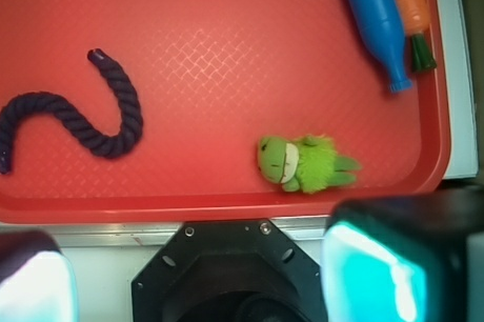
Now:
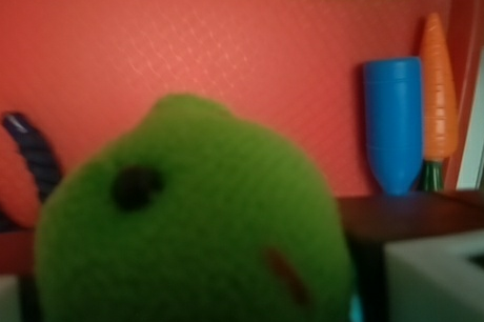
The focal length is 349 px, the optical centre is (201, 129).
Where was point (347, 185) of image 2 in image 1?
[355, 71]
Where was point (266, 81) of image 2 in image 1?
[272, 4]
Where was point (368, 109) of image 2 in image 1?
[353, 4]
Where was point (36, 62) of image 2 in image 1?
[106, 17]
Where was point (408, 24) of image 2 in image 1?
out of view
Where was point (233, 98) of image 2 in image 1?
[250, 19]
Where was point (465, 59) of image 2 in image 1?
out of view
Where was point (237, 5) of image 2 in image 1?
out of view
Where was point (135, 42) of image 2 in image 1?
out of view
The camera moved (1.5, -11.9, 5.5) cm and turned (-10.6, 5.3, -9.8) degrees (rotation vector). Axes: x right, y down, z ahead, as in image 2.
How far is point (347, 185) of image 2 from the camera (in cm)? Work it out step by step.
Same point in image 1: (355, 71)
Lens distortion: small
Without the rotation = (355, 71) rotated by (10.6, -5.3, 9.8) degrees = (336, 31)
Disparity in y = 31 - 185 = -154 px
Pixels from centre = 31 - 129 = -98 px
Depth = (focal length * move down - pixels from centre * move ahead) / disparity = (349 * (-11.9) - (-98) * 5.5) / (-154) = (-4153.1 - (-539)) / (-154) = -3614.1 / (-154) = 23.5 cm
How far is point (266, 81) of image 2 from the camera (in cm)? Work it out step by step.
Same point in image 1: (272, 4)
Lens distortion: small
Without the rotation = (272, 4) rotated by (10.6, -5.3, 9.8) degrees = (271, -59)
Disparity in y = -59 - 81 = -140 px
Pixels from centre = -59 - 129 = -188 px
Depth = (focal length * move down - pixels from centre * move ahead) / disparity = (349 * (-11.9) - (-188) * 5.5) / (-140) = (-4153.1 - (-1034)) / (-140) = -3119.1 / (-140) = 22.3 cm
